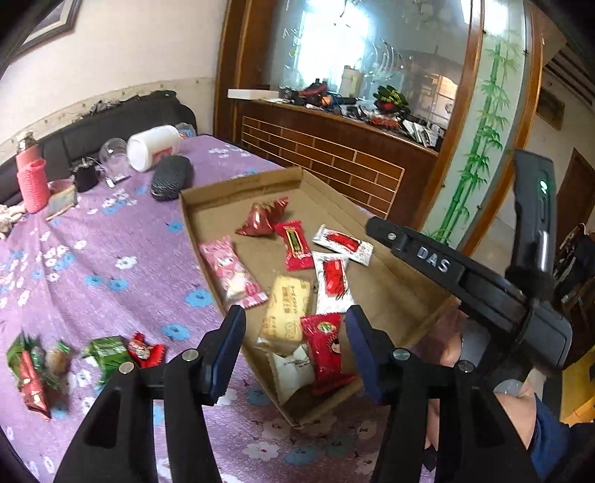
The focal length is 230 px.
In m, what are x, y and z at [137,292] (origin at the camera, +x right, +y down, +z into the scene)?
(-0.165, 0.044, 0.193)

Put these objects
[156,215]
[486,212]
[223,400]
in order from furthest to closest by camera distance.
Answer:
[486,212] → [156,215] → [223,400]

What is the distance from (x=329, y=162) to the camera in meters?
0.937

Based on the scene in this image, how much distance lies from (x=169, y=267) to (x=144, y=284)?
0.036 m

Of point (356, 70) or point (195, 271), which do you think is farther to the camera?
point (356, 70)

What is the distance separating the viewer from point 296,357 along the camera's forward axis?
154 mm

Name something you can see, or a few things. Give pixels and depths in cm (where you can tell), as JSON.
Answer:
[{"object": "brick-pattern wooden counter", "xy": [334, 159], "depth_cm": 91.6}, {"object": "red packet", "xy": [326, 349], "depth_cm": 16.5}, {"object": "purple flowered tablecloth", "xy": [93, 252]}, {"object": "glass", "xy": [111, 155]}, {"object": "white packet", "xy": [292, 367], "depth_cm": 13.4}, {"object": "shallow cardboard tray", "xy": [401, 297], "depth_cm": 24.2}]

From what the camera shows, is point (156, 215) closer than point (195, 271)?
No

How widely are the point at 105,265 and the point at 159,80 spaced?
1.661 meters

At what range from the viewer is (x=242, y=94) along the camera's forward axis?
105.6cm

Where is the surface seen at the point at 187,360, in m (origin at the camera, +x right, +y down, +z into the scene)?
(-0.040, 0.041, 0.071)

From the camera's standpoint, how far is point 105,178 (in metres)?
0.358

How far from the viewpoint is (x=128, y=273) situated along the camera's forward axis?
20.7 centimetres

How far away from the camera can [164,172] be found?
0.332 meters

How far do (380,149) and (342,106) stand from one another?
0.285m

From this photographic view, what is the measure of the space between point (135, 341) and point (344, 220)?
296mm

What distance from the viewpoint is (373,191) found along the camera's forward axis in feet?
2.924

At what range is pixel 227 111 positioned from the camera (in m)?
1.380
